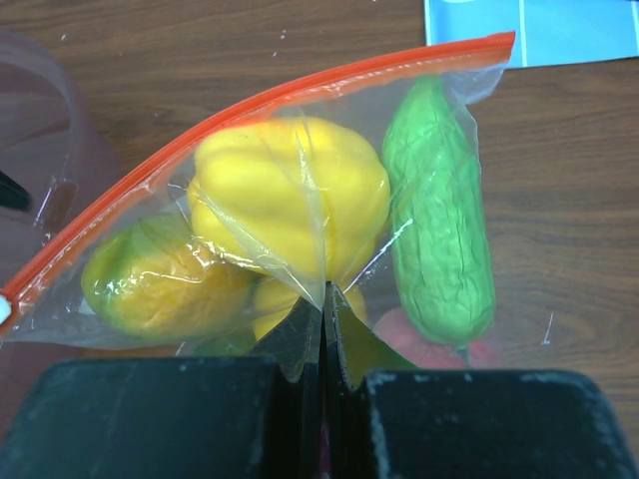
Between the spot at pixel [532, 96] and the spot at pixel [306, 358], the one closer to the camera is the spot at pixel [306, 358].
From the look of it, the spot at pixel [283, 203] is 0.15m from the camera.
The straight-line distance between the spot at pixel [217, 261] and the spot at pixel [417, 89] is 0.11m.
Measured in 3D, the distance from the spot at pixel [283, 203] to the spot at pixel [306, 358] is 0.09m.
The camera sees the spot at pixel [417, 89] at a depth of 0.17m.
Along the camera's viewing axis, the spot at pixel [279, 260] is 0.16m out.
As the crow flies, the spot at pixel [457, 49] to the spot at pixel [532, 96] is 0.19m.
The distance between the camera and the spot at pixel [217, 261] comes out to 0.16m.
